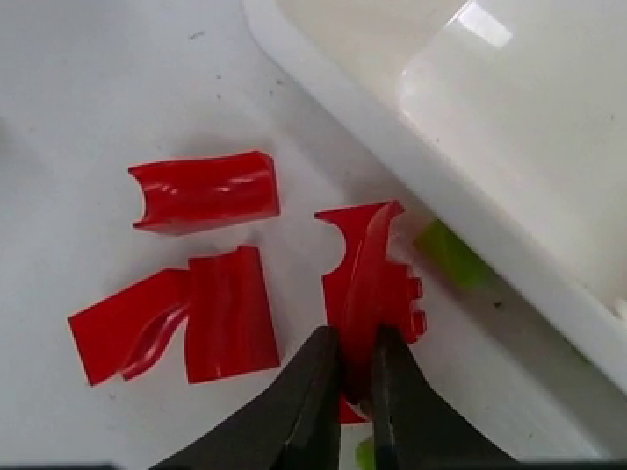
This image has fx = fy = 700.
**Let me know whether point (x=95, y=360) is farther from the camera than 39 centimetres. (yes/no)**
No.

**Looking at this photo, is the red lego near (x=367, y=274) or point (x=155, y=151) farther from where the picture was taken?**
Point (x=155, y=151).

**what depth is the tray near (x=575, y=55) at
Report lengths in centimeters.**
15.6 centimetres.

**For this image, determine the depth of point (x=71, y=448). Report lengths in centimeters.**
19.7 centimetres.

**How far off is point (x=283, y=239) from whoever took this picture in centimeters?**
18.1 centimetres.

